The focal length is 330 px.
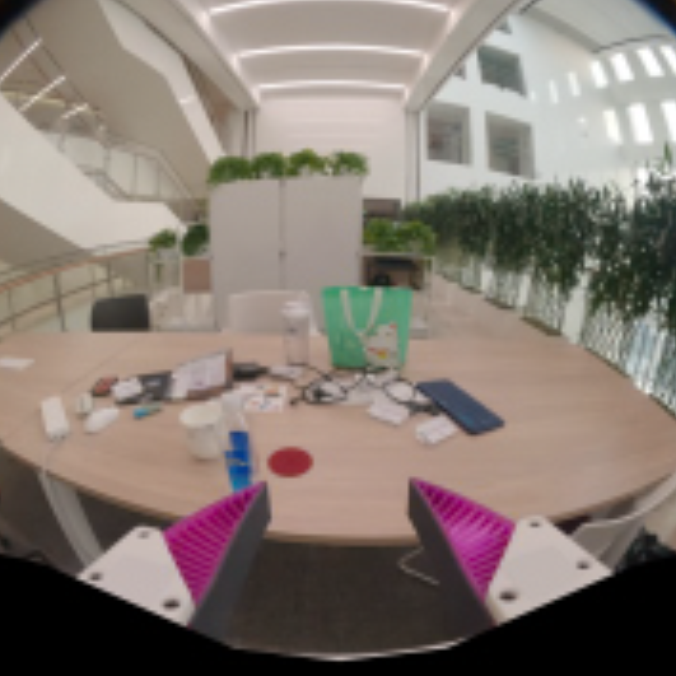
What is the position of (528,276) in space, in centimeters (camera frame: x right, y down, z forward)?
(210.0, -70.3, 321.3)

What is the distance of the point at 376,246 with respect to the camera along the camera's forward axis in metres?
3.256

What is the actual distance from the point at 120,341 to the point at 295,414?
3.502 ft

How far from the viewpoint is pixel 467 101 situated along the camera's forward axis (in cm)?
503.6

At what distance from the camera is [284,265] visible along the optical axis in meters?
3.159

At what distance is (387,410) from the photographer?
818mm

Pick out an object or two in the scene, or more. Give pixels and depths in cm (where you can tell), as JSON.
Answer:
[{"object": "round wooden counter", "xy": [372, 471], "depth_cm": 60.9}, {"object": "small blue bottle", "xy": [242, 456]}, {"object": "green translucent pitcher", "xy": [360, 322], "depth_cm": 103.8}]

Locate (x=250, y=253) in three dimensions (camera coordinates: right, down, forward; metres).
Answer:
(-0.848, -0.820, 3.091)

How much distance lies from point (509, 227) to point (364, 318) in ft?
10.589

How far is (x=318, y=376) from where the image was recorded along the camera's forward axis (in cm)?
102.9

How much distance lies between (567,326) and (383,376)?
2.781 meters

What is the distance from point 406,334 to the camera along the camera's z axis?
1045 millimetres

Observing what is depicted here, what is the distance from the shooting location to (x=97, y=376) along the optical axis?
38.22 inches

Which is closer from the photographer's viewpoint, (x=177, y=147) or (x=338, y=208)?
(x=338, y=208)

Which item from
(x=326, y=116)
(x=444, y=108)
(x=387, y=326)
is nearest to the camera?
(x=387, y=326)

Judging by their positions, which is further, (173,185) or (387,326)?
(173,185)

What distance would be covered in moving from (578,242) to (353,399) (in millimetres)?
2782

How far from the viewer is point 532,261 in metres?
3.061
